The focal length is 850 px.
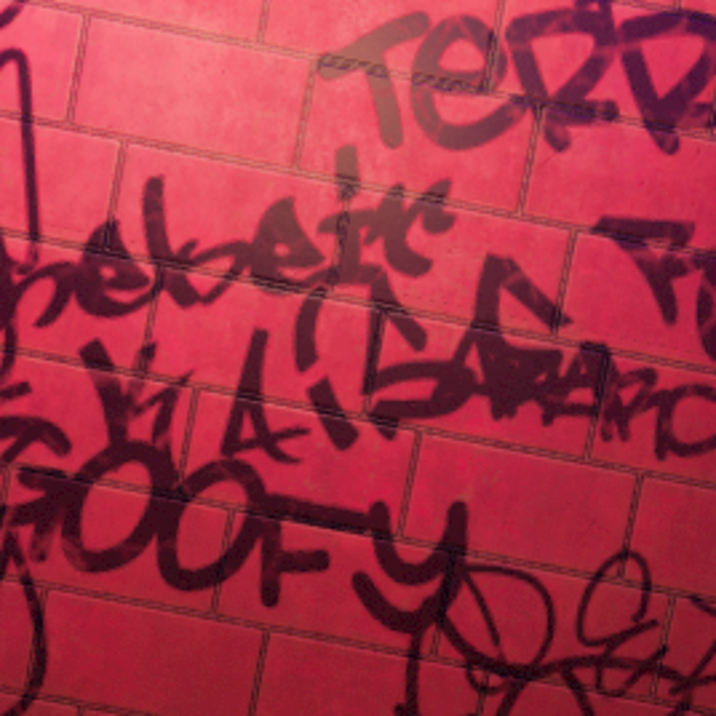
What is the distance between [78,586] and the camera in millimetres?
4044

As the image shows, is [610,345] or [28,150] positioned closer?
[610,345]

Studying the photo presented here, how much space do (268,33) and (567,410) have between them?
209 cm

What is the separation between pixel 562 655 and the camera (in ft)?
12.0

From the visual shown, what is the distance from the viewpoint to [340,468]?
3846mm

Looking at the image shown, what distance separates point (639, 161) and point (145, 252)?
2.20m

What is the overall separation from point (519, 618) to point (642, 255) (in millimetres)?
1705

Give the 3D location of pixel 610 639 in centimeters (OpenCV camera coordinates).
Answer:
(114, 127, 363)

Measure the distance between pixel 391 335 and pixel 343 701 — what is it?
165 centimetres

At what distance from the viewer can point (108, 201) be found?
13.2 ft

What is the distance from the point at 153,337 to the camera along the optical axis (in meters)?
3.99

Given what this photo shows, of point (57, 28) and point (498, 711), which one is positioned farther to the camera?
point (57, 28)

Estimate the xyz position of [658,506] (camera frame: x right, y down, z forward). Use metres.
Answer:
(1.34, 0.66, 3.60)

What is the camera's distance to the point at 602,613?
3634 mm

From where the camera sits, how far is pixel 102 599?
403cm

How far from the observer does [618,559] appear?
362 centimetres

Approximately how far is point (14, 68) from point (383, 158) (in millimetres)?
1641

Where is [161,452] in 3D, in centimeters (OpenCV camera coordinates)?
(-83, 43, 398)

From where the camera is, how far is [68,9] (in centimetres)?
407

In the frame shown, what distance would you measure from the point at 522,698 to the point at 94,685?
6.28 ft
